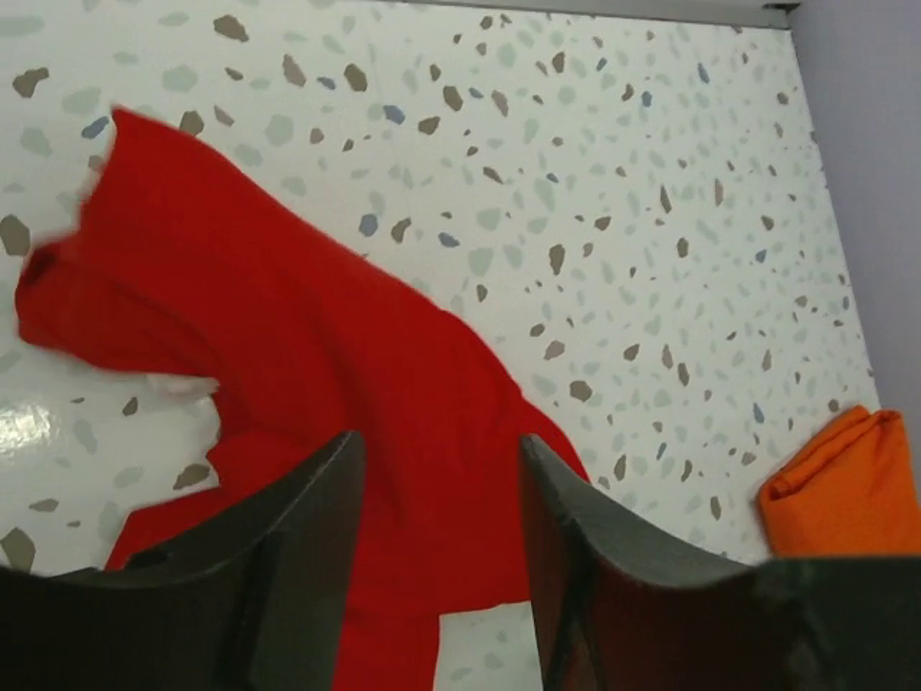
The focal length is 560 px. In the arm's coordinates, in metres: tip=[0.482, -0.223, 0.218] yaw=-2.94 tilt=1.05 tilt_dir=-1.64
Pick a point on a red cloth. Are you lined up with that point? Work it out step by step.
Red cloth: pixel (187, 274)
Spot straight below the gripper: (299, 437)
Offset right in the image ≈ -0.065 m
Offset up in the image ≈ 0.080 m
Image right, in the arm's axes = (cos(yaw), sin(yaw)) = (cos(-2.94), sin(-2.94)) = (-0.980, -0.200)
Image up, in the arm's axes = (-sin(yaw), cos(yaw)) = (0.200, -0.980)
Move = offset right × image right + offset up × image up = -0.065 × (-0.980, -0.200) + 0.080 × (0.200, -0.980) = (0.080, -0.065) m
Target = tip + move = (0.482, -0.223) + (0.080, -0.065) = (0.562, -0.288) m
Distance to move = √(0.080² + (-0.065)²) = 0.103 m
Lined up (within 0.02 m)? 0.103 ≥ 0.02, so no
